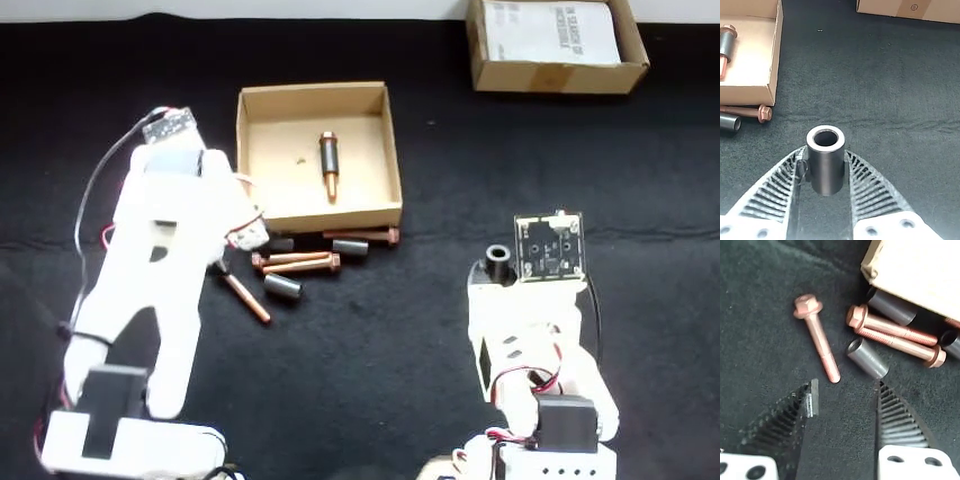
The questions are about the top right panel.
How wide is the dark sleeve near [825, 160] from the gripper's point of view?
0.019 metres

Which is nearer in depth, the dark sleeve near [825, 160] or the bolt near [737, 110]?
The dark sleeve

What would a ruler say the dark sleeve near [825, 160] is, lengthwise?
0.040 metres

